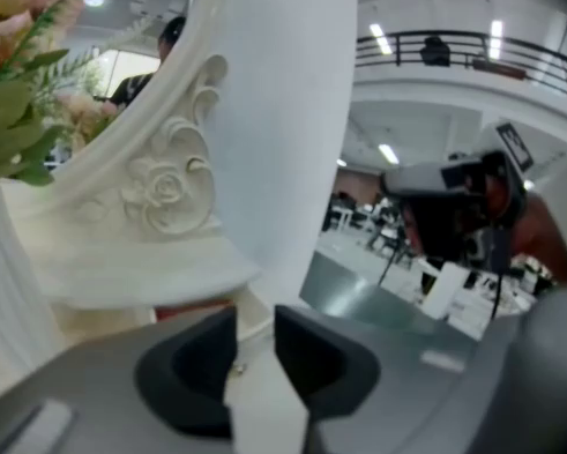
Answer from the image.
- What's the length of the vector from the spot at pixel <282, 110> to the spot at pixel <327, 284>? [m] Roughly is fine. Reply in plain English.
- The 3D distance between the spot at pixel <282, 110> and the spot at pixel <327, 284> comes to 2.18 meters.
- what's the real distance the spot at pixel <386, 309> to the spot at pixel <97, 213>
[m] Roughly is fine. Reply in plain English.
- A straight line from the spot at pixel <386, 309> to the spot at pixel <97, 213> would be 2.68 meters long.
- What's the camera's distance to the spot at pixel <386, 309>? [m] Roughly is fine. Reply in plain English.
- The depth of the spot at pixel <386, 309> is 2.04 meters.
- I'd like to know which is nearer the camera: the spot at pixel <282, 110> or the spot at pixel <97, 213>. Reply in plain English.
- Measured from the camera, the closer of the spot at pixel <282, 110> and the spot at pixel <97, 213> is the spot at pixel <97, 213>.
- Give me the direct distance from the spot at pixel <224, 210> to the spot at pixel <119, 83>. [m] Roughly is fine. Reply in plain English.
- The straight-line distance between the spot at pixel <224, 210> and the spot at pixel <119, 83> is 0.30 meters.
